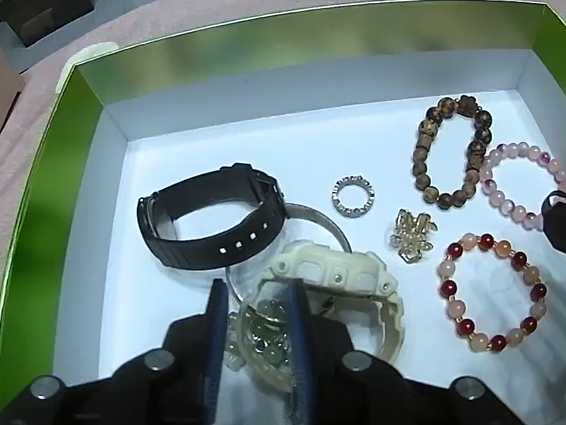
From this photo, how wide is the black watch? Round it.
7 centimeters
